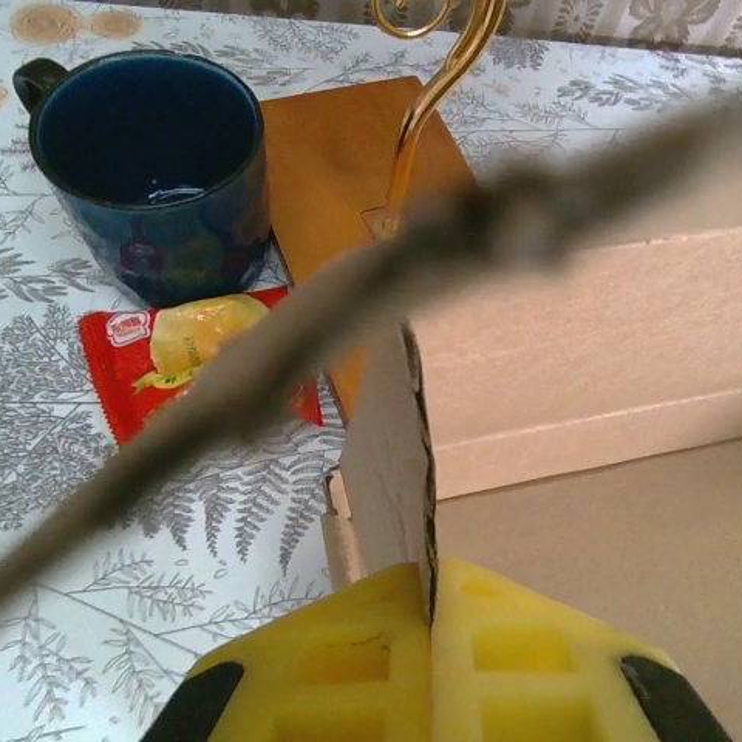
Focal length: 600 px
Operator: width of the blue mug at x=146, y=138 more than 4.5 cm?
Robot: yes
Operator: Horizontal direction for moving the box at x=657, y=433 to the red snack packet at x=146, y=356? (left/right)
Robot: left
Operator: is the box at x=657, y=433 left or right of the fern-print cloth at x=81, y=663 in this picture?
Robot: right
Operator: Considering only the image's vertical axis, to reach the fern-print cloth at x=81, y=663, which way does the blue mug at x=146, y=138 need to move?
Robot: down
